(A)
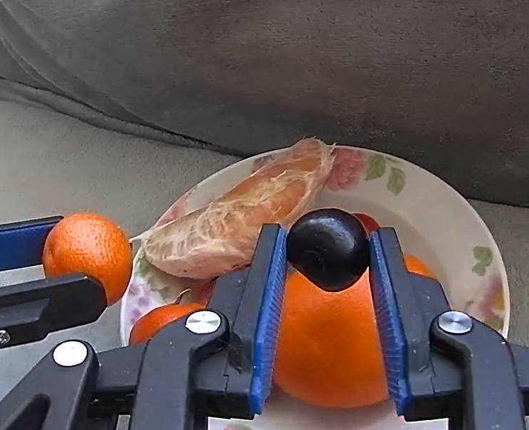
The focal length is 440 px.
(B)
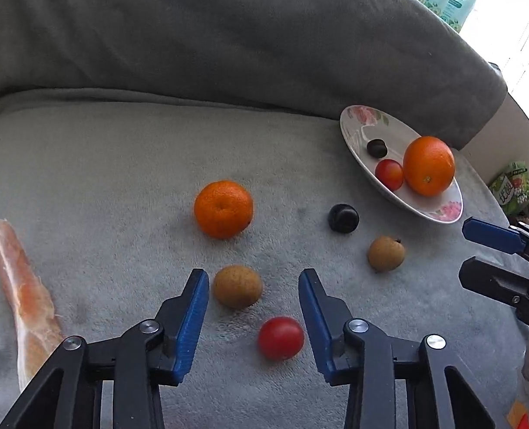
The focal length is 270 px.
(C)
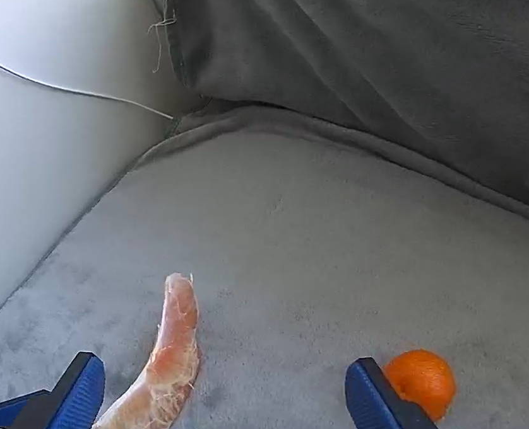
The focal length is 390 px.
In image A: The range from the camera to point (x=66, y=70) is 310 mm.
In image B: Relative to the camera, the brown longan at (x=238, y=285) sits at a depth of 138 mm.
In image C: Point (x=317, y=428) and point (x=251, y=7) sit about 287 mm from each other.
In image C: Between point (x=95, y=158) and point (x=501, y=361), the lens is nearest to point (x=501, y=361).
